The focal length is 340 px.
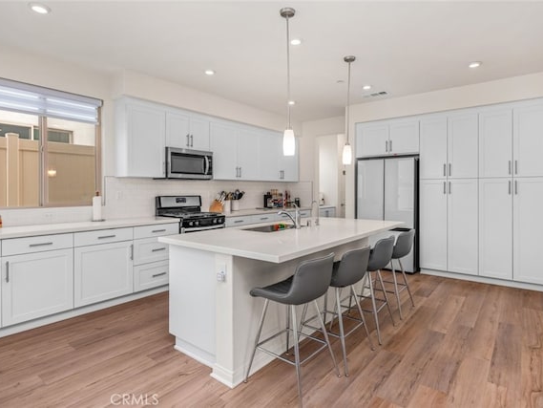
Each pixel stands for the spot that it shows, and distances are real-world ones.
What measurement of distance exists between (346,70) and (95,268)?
11.2 feet

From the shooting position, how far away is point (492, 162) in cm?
426

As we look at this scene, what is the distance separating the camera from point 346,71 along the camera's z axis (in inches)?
153

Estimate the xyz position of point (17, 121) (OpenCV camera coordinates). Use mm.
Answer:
(-2597, -840, 3527)

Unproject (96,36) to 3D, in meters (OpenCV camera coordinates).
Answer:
(-1.58, -1.51, 3.10)

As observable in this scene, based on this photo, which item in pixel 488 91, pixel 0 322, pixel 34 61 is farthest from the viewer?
pixel 488 91

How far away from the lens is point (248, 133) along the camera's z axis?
219 inches

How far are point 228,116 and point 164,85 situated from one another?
1.12 m

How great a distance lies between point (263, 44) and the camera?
3211 mm

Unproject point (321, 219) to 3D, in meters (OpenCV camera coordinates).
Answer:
(0.59, 0.18, 4.05)

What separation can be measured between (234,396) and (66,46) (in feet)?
11.3

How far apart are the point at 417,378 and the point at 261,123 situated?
14.7 ft

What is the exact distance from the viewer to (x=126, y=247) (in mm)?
3619

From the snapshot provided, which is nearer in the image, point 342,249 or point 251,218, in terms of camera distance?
point 342,249

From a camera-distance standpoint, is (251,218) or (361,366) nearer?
(361,366)

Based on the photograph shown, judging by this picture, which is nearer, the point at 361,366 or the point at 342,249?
the point at 361,366

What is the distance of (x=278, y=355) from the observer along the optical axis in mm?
2296

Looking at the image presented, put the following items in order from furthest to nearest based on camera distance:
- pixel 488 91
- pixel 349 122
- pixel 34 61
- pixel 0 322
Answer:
1. pixel 349 122
2. pixel 488 91
3. pixel 34 61
4. pixel 0 322

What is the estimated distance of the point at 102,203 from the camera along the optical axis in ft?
13.3

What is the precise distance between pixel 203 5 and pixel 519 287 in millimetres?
4679

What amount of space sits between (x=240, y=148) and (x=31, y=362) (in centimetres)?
379

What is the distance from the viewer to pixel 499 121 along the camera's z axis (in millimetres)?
4205

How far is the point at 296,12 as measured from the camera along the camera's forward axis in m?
2.65
